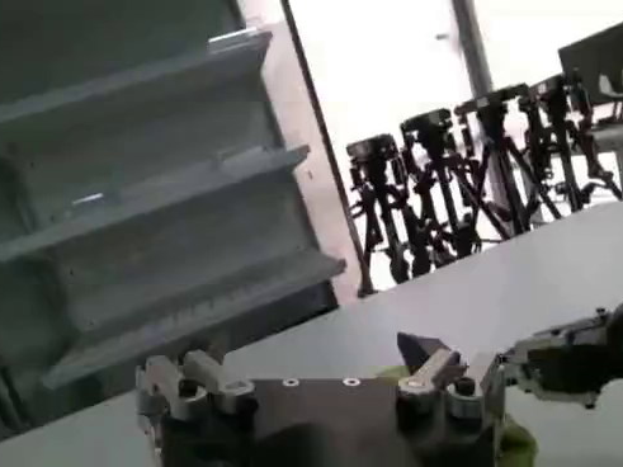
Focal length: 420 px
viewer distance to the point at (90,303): 1.41 meters
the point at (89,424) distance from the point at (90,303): 0.94 meters
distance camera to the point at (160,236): 1.46 meters
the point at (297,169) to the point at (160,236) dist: 0.56 meters
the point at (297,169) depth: 1.59 meters
